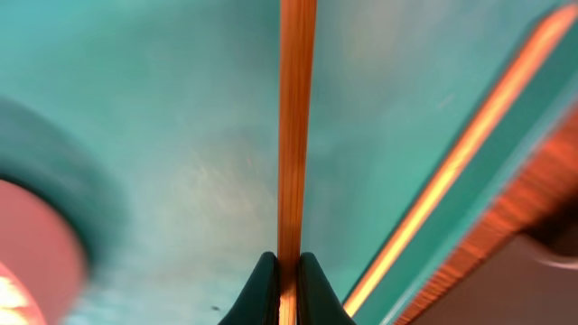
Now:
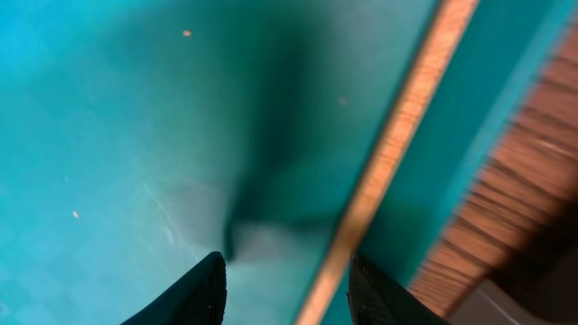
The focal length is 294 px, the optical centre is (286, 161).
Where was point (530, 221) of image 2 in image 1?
[557, 195]
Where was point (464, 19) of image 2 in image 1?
[539, 55]
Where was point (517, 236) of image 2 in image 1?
[546, 205]
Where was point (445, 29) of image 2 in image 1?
[525, 60]
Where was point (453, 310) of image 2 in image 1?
[492, 254]
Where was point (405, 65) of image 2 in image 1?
[493, 81]
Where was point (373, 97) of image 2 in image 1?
[467, 100]
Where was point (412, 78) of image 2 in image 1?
[496, 90]
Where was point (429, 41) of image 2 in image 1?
[512, 67]
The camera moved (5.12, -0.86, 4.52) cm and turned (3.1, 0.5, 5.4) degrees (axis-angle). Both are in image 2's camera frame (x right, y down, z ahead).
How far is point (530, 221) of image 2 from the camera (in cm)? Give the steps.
Same point in image 1: (557, 195)
Lens distortion: small
Corrected for the turn = (557, 195) rotated by (-3.1, -0.5, -5.4) degrees = (556, 185)
Parallax in y = 185 − 221 = -36 px
Pixels from centre = 185 − 161 = 24 px
Depth = (focal length × move down − pixels from centre × move ahead) / parallax = (294 × (-0.86) − 24 × 4.52) / (-36) = (-252.84 − 108.48) / (-36) = -361.32 / (-36) = 10.0 cm
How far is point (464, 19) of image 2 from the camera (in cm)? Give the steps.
Same point in image 1: (539, 55)
Lens distortion: small
Corrected for the turn = (539, 55) rotated by (-3.1, -0.5, -5.4) degrees = (520, 51)
Parallax in x = 520 − 464 = 56 px
Pixels from centre = 520 − 286 = 234 px
Depth = (focal length × move right − pixels from centre × move ahead) / parallax = (294 × 5.12 − 234 × 4.52) / 56 = (1505.28 − 1057.68) / 56 = 447.6 / 56 = 8.0 cm
